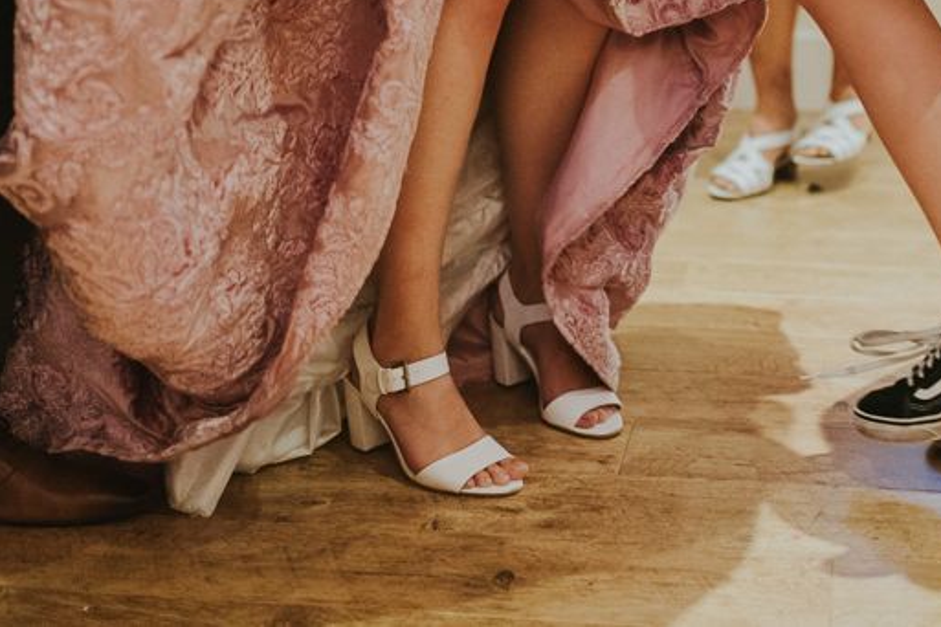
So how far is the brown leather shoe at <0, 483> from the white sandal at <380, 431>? 0.36 m
